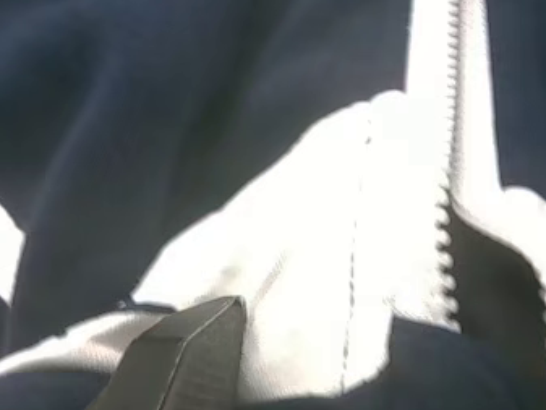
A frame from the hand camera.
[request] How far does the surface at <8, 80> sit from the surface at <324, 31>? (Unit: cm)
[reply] ~6 centimetres
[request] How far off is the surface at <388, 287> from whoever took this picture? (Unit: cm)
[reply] ~9 centimetres
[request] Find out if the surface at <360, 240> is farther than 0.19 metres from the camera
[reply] Nope
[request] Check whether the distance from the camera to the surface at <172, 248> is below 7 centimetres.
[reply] Nope
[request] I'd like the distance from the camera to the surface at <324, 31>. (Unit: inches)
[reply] ~5 inches
